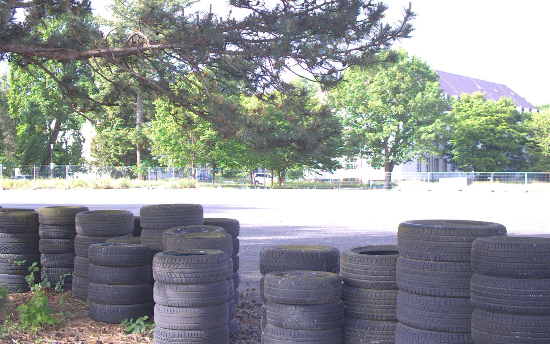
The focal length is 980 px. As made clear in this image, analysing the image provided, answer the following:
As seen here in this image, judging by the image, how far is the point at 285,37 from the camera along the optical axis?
9.97 meters

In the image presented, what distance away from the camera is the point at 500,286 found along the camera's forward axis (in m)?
5.96

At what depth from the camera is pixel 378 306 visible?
278 inches

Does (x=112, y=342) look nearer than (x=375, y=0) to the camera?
Yes

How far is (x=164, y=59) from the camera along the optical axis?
1120 cm

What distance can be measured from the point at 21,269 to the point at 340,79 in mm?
4449

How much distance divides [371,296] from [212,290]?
143 cm

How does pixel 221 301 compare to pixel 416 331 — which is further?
pixel 221 301

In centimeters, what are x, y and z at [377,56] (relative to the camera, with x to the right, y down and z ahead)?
(108, -115, 1016)

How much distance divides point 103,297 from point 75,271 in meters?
1.99

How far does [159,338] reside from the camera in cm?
882

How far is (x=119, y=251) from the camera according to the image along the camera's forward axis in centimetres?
931

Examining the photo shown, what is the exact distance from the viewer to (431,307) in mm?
6512

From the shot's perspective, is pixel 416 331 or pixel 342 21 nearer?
pixel 416 331

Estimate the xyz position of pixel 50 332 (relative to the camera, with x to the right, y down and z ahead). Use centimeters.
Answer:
(-202, 147, 890)

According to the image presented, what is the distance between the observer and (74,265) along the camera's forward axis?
11366 mm

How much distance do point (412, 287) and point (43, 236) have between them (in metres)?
6.22

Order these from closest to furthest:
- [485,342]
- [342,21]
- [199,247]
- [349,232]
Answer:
[485,342]
[199,247]
[342,21]
[349,232]

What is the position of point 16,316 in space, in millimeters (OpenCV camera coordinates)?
(-2500, 1427, 9563)

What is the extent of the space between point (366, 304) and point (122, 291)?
10.1 feet

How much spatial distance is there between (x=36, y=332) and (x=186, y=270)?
1.86 meters

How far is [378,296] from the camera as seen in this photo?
281 inches

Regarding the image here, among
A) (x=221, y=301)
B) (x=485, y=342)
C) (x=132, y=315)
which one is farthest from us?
(x=132, y=315)
